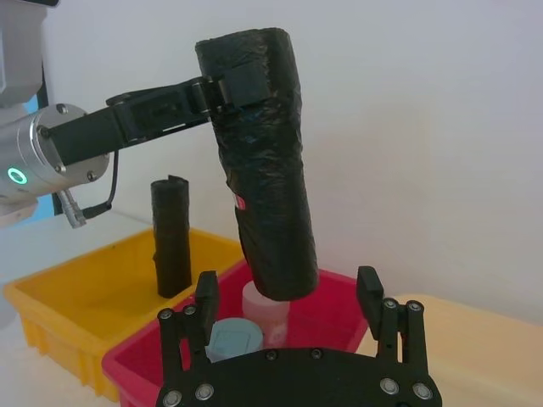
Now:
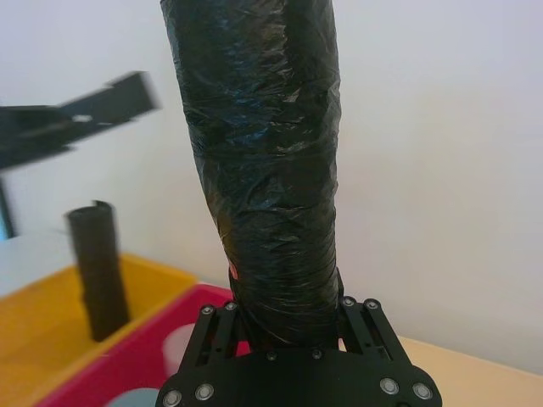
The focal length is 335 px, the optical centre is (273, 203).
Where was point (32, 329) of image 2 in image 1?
[112, 283]
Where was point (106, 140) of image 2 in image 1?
hidden
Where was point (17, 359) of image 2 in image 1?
[102, 306]
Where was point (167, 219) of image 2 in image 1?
[216, 198]
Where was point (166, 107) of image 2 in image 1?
hidden
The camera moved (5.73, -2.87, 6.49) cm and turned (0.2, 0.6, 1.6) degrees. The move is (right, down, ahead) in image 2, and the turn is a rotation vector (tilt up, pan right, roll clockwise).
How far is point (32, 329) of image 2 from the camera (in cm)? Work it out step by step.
Match in image 1: (112, 283)
Lens distortion: small
With the camera's turn undone = (112, 283) rotated by (-0.2, -0.6, -1.6) degrees = (110, 289)
Shift in x = 110 − 32 = 78 px
Pixels from centre = 110 − 273 = -163 px
Depth = (focal length × move right − pixels from centre × move ahead) ÷ shift = (335 × 5.73 − (-163) × 6.49) ÷ 78 = (1919.55 − (-1057.87)) ÷ 78 = 2977.42 ÷ 78 = 38.2 cm
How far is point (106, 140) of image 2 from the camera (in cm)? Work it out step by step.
Match in image 1: hidden, so can't triangulate
Estimated depth ≈ 52.7 cm
